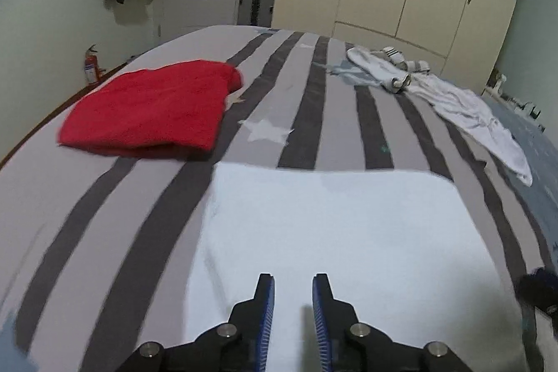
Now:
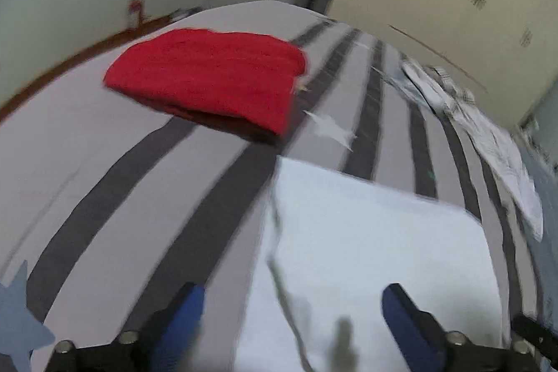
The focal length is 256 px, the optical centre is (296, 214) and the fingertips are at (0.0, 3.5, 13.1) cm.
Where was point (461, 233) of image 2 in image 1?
[428, 196]
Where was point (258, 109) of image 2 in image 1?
[188, 130]
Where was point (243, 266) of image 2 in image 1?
[181, 275]
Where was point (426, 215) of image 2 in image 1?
[382, 187]
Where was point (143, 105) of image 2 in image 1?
[93, 154]
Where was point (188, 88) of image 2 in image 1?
[128, 128]
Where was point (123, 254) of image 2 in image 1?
[82, 283]
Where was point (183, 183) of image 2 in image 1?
[128, 213]
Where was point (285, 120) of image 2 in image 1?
[214, 134]
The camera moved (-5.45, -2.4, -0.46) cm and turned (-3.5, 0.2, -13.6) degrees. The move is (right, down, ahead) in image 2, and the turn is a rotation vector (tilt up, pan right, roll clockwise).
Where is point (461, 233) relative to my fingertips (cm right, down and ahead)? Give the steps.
Same point in image 1: (428, 196)
Lens distortion: too large to triangulate
Depth ≈ 28.3 cm
Right of the camera ≈ 21.6 cm
Down from the camera ≈ 2.5 cm
Offset = (right, down, depth) - fingertips = (21.6, 2.5, 28.3) - (0.0, 3.5, 13.1) = (21.6, -1.0, 15.2) cm
If I closed now, would that point be between the fingertips? no
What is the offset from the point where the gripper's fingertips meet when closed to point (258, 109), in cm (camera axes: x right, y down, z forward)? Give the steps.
Same point in image 1: (188, 130)
Lens distortion: too large to triangulate
Depth ≈ 25.0 cm
Right of the camera ≈ -3.9 cm
Down from the camera ≈ -11.0 cm
Offset = (right, down, depth) - fingertips = (-3.9, -11.0, 25.0) - (0.0, 3.5, 13.1) = (-3.9, -14.5, 11.9) cm
If I closed now, would that point be between the fingertips? no
